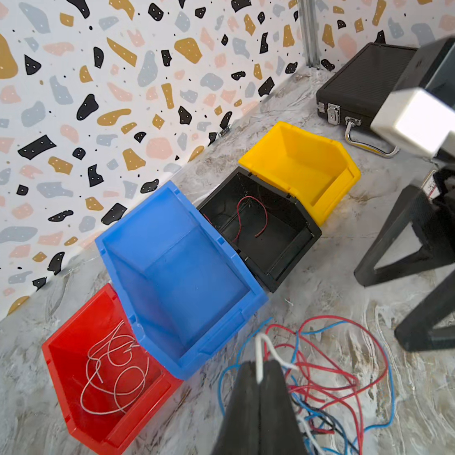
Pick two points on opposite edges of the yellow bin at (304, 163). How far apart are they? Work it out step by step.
Actual size ~ 18.4 cm
Opposite edges: (265, 134), (344, 195)
Apparent size = sqrt((344 - 265)**2 + (195 - 134)**2) = 100 px
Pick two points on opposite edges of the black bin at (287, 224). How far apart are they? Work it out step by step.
Actual size ~ 18.0 cm
Opposite edges: (222, 182), (298, 261)
Apparent size = sqrt((298 - 222)**2 + (261 - 182)**2) = 110 px
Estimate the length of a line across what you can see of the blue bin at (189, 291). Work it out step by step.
Actual size ~ 24.4 cm
Opposite edges: (118, 221), (227, 341)
Apparent size = sqrt((227 - 118)**2 + (341 - 221)**2) = 162 px
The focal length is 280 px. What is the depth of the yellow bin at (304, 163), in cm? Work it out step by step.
Depth = focal length * actual size / apparent size = 280 * 18.4 / 100 = 51.5 cm
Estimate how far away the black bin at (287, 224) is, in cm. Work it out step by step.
Depth = focal length * actual size / apparent size = 280 * 18.0 / 110 = 45.8 cm
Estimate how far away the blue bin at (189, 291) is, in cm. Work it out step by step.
Depth = focal length * actual size / apparent size = 280 * 24.4 / 162 = 42.2 cm
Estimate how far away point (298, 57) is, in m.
0.775
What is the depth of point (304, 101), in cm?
68.1
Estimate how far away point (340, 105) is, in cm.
55.0
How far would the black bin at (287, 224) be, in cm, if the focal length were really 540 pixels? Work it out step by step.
Depth = focal length * actual size / apparent size = 540 * 18.0 / 110 = 88.4 cm
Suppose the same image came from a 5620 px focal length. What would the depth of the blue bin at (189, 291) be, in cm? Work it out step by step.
Depth = focal length * actual size / apparent size = 5620 * 24.4 / 162 = 846.5 cm
